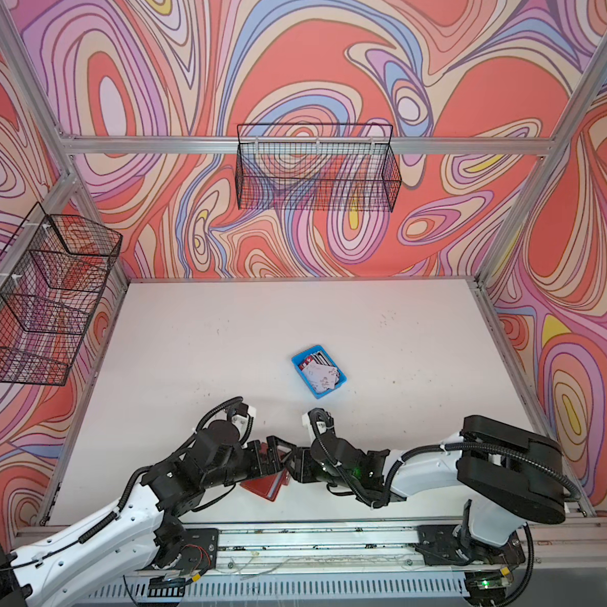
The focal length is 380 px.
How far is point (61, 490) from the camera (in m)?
0.824
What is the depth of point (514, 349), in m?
1.120
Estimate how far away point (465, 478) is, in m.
0.465
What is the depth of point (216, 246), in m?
1.191
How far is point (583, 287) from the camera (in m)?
0.848
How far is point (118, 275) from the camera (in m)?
1.225
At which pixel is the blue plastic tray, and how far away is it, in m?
(297, 360), 1.008 m
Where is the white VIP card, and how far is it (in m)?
(323, 377), 0.955 m
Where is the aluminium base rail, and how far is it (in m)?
(275, 564), 0.734 m
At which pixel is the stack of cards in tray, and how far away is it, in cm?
(317, 360), 99.3 cm
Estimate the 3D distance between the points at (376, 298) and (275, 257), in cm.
35.7
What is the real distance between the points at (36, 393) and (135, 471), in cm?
42.6
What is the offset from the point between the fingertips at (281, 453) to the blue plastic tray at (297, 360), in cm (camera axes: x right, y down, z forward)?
3.8, -16.7, 22.5
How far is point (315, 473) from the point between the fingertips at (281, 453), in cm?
8.1
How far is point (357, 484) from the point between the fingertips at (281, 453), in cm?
18.4
